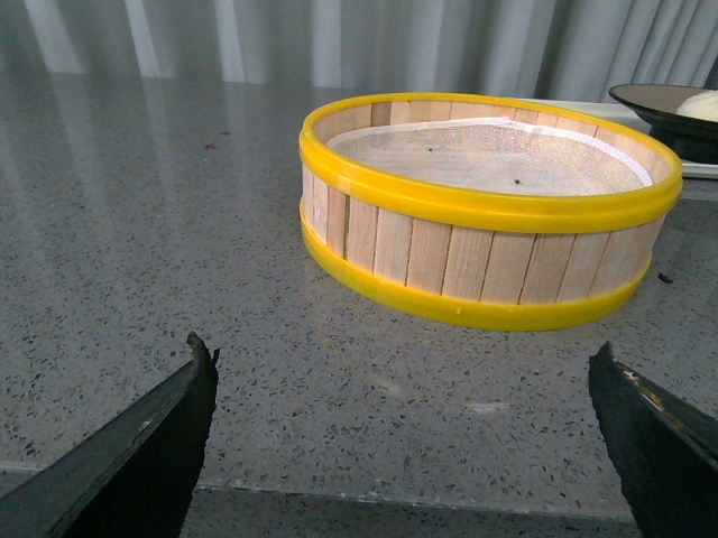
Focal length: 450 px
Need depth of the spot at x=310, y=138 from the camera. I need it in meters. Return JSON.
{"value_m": 0.238}
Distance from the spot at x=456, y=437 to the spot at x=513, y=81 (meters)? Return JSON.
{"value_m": 0.690}
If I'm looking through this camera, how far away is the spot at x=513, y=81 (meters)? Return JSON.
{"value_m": 0.706}
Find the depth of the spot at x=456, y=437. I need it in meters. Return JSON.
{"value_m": 0.161}
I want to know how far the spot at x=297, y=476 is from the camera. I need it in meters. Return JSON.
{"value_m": 0.146}
